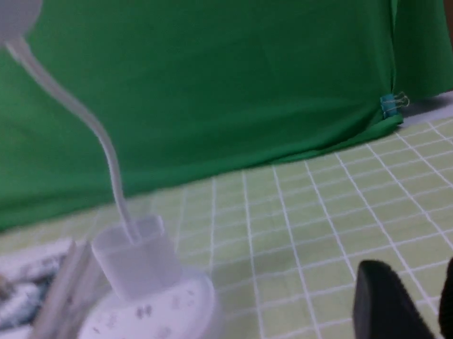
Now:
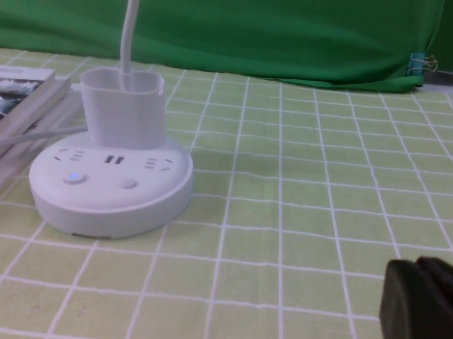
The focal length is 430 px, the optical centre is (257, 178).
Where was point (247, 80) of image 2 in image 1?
[242, 173]
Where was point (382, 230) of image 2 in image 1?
[410, 289]
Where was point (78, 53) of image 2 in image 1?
[89, 208]
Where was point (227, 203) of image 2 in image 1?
[259, 314]
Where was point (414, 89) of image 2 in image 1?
[397, 127]
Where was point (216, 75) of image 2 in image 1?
[214, 180]
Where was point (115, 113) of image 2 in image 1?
[132, 268]
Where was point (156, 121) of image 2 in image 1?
[169, 261]
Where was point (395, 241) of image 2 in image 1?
[427, 297]
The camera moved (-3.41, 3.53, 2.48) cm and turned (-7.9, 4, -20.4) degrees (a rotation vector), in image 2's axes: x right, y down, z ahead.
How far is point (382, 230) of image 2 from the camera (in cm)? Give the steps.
Match in image 1: (410, 289)
Lens distortion: small
Corrected for the turn = (410, 289) rotated by (7.9, -4, 20.4) degrees = (338, 266)
Parallax in x = 338 − 382 = -44 px
Pixels from centre = 338 − 257 = 81 px
Depth = (focal length × move right − pixels from centre × move ahead) ÷ parallax = (430 × (-3.41) − 81 × 2.48) ÷ (-44) = (-1466.3 − 200.88) ÷ (-44) = -1667.18 ÷ (-44) = 37.9 cm
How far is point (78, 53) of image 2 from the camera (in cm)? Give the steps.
Match in image 1: (89, 208)
Lens distortion: small
Corrected for the turn = (89, 208) rotated by (7.9, -4, 20.4) degrees = (63, 81)
Parallax in y = 81 − 53 = 28 px
Pixels from centre = 81 − 178 = -97 px
Depth = (focal length × move down − pixels from centre × move ahead) ÷ parallax = (430 × 3.53 − (-97) × 2.48) ÷ 28 = (1517.9 − (-240.56)) ÷ 28 = 1758.46 ÷ 28 = 62.8 cm
